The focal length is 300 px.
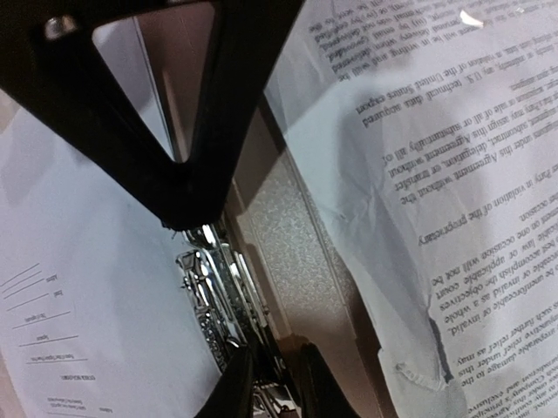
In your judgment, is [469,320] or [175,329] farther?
[175,329]

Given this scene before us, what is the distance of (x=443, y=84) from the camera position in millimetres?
78

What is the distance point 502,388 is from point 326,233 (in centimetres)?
9.1

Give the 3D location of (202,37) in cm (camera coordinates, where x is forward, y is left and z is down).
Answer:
(10.0, 2.9, -6.5)

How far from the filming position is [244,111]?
0.06 metres

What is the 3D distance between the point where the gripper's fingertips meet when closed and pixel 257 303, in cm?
2.1

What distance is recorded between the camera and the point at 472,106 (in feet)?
0.25

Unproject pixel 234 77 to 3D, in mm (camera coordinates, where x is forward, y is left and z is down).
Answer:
(54, 8, -25)

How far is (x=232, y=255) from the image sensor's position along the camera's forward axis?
99 millimetres

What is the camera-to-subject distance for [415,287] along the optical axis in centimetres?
8.2

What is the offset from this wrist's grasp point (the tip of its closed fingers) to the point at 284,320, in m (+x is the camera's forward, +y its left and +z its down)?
(0.003, -0.002, -0.013)

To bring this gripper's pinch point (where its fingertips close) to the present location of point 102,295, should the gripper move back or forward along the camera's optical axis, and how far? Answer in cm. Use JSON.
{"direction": "forward", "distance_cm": 2.3}

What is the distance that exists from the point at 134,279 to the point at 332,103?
0.331 ft

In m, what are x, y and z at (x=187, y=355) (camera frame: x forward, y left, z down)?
(0.104, 0.035, 0.060)

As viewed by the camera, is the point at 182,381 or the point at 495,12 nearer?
the point at 495,12

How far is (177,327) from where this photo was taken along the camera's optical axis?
0.10m

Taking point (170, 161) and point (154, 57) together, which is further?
point (154, 57)

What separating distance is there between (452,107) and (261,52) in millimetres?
63

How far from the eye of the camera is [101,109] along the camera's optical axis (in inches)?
2.00

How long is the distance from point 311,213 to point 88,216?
0.10m

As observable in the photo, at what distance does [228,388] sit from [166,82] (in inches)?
4.23

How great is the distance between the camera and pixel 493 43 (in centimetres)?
7.3

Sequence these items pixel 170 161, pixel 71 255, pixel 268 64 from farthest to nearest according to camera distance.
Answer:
pixel 71 255 > pixel 170 161 > pixel 268 64

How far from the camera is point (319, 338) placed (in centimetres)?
9.4

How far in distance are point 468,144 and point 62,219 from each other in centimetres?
17.3

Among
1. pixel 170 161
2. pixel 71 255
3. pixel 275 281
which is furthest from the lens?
pixel 71 255

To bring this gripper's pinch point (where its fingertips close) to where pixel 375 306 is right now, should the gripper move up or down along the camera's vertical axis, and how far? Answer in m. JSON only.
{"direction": "up", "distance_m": 0.020}
